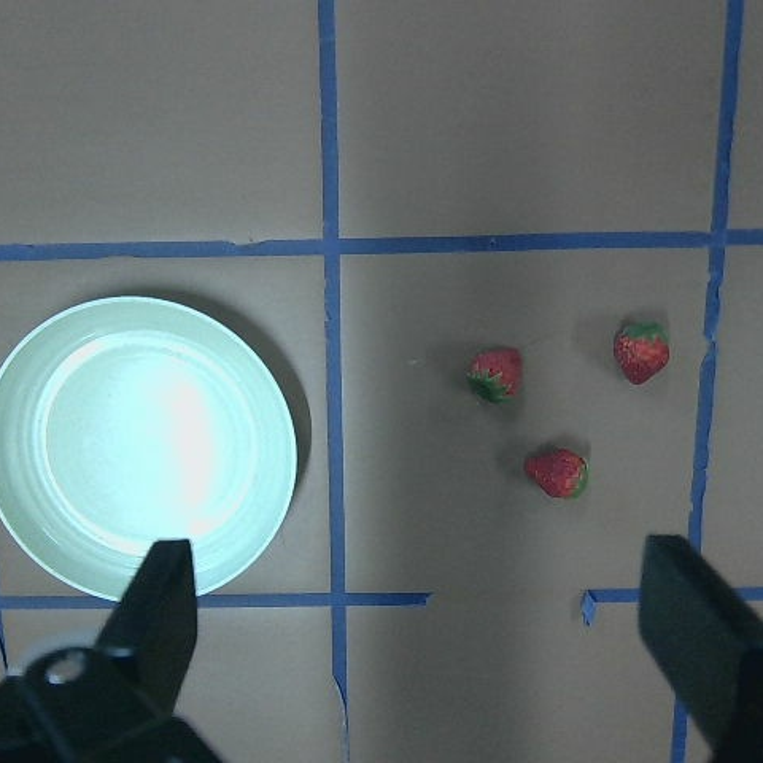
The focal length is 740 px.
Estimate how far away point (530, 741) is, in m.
0.53
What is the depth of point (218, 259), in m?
0.46
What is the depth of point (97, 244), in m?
0.46
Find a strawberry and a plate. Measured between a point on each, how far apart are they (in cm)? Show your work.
Strawberry: pixel (641, 342), depth ≈ 44.1 cm
Plate: pixel (139, 428), depth ≈ 47.8 cm
Offset across the image ≈ 31.4 cm
Depth offset = 47.8 - 44.1 = 3.7 cm
Straight-line distance = √(offset across the image² + depth offset²) = √(31.4² + 3.7²) = 31.6 cm
